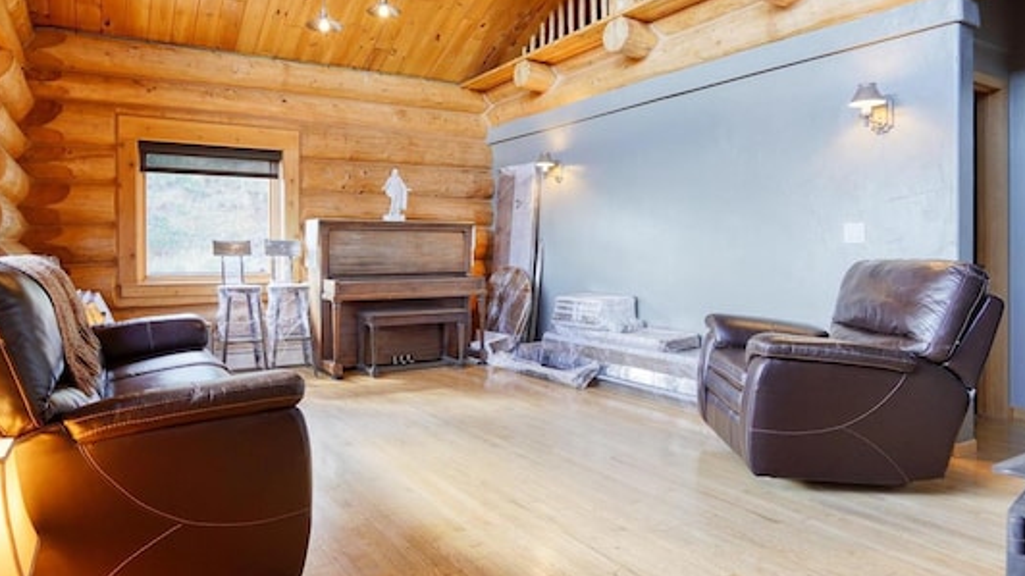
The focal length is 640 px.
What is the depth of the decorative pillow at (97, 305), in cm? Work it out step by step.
Opposite edges: (90, 290), (102, 325)
Physical span ≈ 24.7 cm
Span in pixels = √((102 - 90)² + (325 - 290)²) = 37 px
Depth = focal length · physical span / span in pixels = 640 · 24.7 / 37 = 427.2 cm
